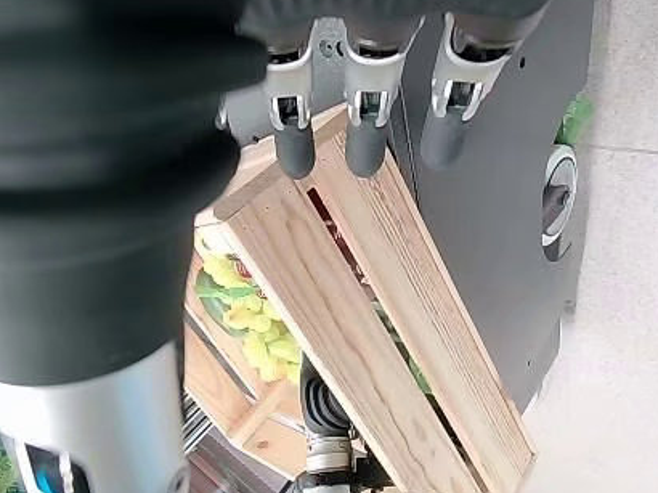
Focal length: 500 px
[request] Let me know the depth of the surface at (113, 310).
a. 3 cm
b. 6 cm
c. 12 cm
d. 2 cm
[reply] b
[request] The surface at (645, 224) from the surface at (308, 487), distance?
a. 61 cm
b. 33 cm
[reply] a
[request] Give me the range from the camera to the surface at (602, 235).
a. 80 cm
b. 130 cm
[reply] a
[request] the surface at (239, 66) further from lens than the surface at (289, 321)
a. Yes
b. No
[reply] b
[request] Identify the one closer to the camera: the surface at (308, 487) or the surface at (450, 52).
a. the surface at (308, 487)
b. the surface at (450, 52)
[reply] b
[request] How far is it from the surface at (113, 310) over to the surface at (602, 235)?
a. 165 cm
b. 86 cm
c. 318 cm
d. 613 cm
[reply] b
